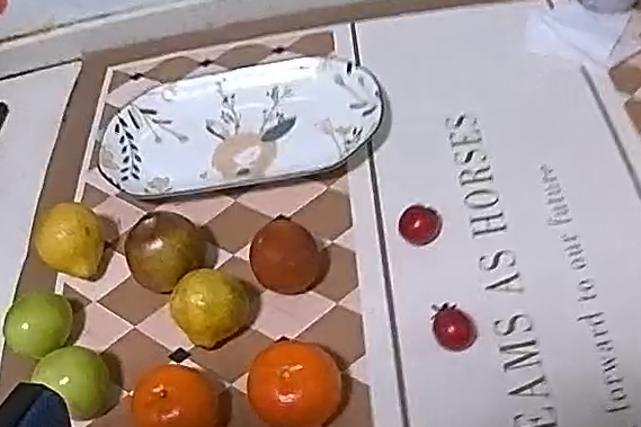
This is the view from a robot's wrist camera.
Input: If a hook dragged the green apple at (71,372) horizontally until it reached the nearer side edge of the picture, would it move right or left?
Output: Left.
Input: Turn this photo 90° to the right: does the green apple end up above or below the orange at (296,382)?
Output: Above.
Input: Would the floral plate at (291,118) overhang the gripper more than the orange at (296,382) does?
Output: Yes.
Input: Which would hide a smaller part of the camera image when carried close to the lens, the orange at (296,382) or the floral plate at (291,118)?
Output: The orange.
